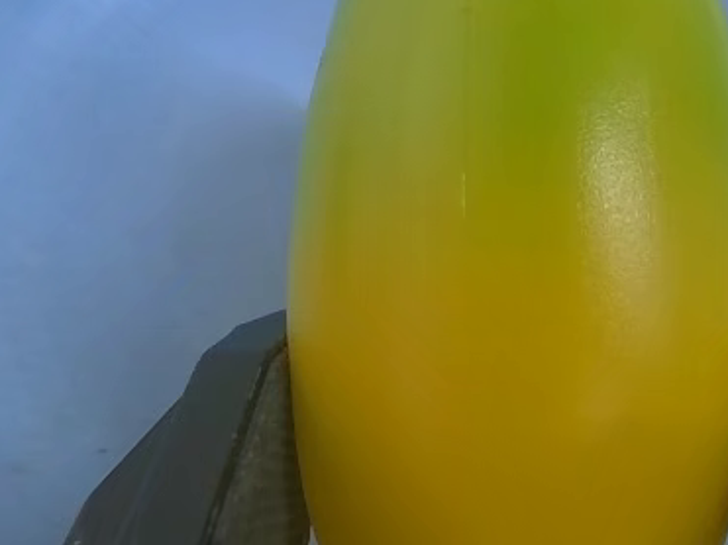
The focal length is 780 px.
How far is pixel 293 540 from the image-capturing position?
81mm

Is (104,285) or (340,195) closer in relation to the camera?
(340,195)

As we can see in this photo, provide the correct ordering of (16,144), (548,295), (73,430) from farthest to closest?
(16,144) > (73,430) > (548,295)

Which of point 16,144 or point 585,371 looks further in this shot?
point 16,144

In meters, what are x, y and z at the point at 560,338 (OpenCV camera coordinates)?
(0.017, 0.006, 0.065)

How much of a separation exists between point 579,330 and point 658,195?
1.4 centimetres

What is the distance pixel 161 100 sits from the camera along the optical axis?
0.515 ft

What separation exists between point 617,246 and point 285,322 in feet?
0.117

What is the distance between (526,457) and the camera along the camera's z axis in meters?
0.067

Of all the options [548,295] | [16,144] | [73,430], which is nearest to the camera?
[548,295]

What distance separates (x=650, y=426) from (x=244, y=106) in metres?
0.112

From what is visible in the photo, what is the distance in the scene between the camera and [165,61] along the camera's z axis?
6.35 inches

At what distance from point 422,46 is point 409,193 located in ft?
0.045

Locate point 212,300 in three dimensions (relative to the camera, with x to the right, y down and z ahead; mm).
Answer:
(-26, 5, 137)

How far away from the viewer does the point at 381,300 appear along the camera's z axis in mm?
70

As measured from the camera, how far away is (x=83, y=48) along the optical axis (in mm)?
160

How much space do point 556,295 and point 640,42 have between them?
0.025m

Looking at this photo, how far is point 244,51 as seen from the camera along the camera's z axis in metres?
0.163

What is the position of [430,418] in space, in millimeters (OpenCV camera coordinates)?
(6, 13, 68)

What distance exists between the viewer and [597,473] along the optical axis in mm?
67

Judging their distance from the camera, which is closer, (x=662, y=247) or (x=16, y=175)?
(x=662, y=247)

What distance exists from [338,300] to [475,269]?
14mm

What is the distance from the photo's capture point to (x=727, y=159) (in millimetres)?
72
